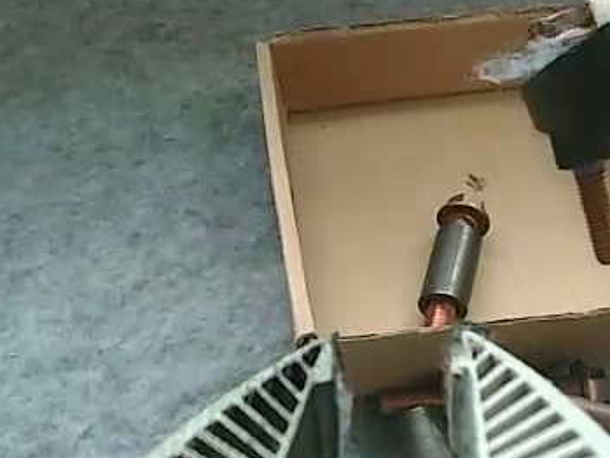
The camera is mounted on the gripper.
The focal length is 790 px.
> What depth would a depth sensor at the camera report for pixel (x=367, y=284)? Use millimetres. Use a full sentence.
Pixel (x=367, y=284) is at a depth of 294 mm.
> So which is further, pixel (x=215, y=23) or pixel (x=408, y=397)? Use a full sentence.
Of the two, pixel (x=215, y=23) and pixel (x=408, y=397), the farther is pixel (x=215, y=23).
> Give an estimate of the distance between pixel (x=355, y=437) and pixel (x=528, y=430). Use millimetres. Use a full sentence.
Pixel (x=355, y=437) and pixel (x=528, y=430) are 155 mm apart.
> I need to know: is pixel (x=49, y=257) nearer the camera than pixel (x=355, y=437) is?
nope
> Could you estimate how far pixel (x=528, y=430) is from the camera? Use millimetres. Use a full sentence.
In this image, the depth of pixel (x=528, y=430) is roughly 104 mm.
